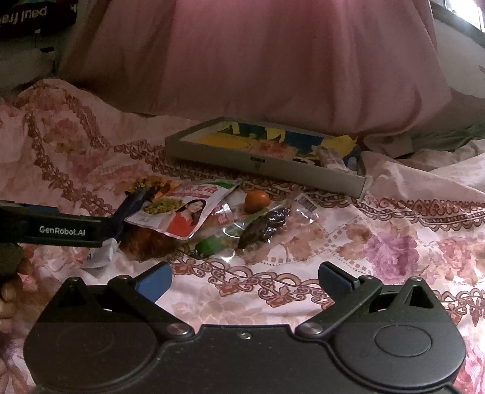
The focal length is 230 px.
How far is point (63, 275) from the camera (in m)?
0.17
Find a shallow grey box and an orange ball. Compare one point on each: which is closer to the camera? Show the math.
Shallow grey box: at (181, 145), depth ≈ 37.7 cm
Orange ball: at (256, 200), depth ≈ 29.0 cm
Compare the depths: 29.0 < 37.7
Answer: orange ball
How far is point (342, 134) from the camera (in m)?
0.53
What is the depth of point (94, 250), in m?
0.20
